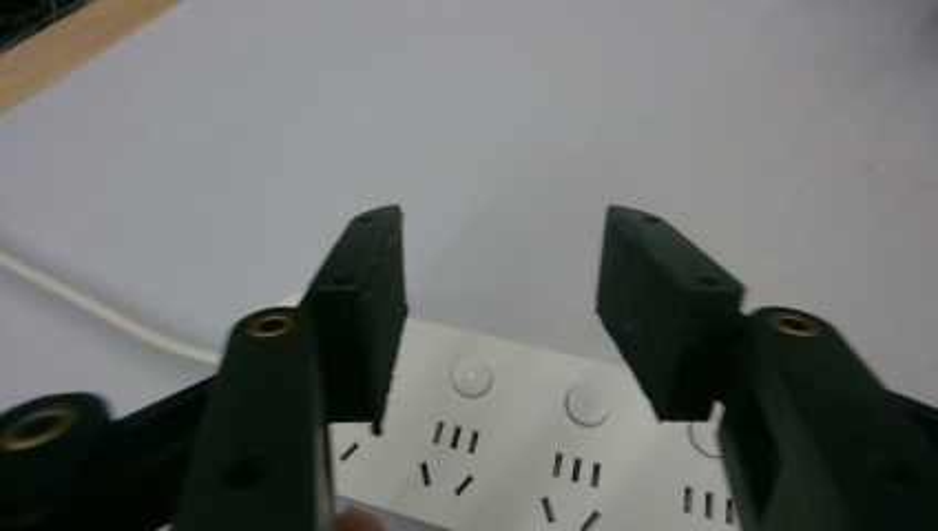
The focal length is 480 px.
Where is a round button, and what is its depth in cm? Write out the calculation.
Pixel: (474, 375)
Edges: (452, 378), (492, 378)
Span in pixels = 492 − 452 = 40 px
True span ≈ 1.5 cm
Depth = focal length × true span ÷ span in pixels = 480 × 1.5 ÷ 40 = 18.0 cm
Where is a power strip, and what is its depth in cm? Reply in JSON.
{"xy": [525, 445], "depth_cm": 16.6}
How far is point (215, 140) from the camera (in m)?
0.286
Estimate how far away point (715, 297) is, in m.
0.076
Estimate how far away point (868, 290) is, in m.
0.212
